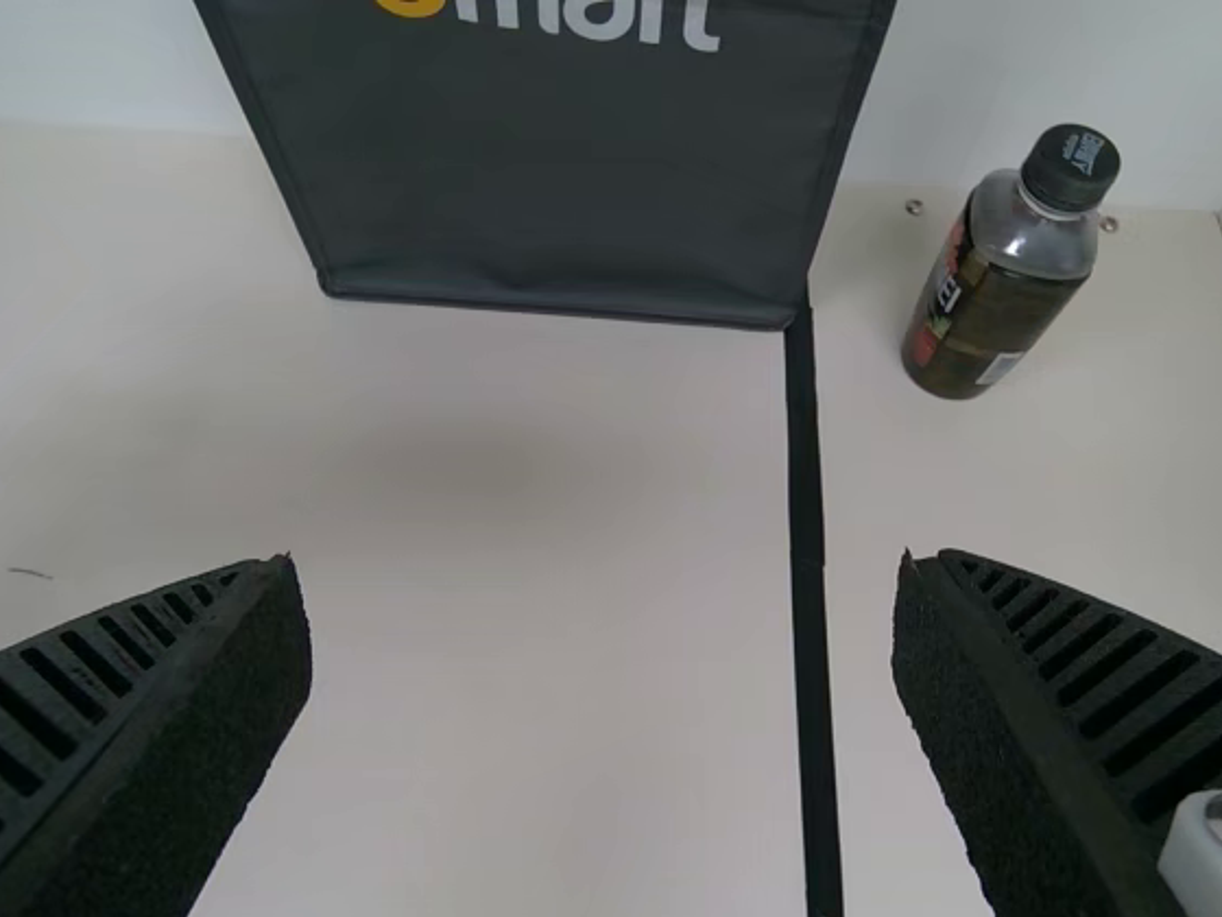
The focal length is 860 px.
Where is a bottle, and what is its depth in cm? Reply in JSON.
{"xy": [1022, 245], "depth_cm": 42.3}
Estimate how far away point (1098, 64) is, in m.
0.522
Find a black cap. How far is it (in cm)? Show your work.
Pixel: (1070, 169)
Edges: (1047, 206), (1095, 131)
Apparent span = √((1095 − 1047)² + (206 − 131)²) = 89 px
Real span ≈ 3.9 cm
Distance = focal length × real span / apparent span = 860 × 3.9 / 89 = 37.7 cm
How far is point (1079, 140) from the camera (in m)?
0.399
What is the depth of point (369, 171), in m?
0.447
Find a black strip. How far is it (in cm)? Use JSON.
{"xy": [804, 437], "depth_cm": 50.9}
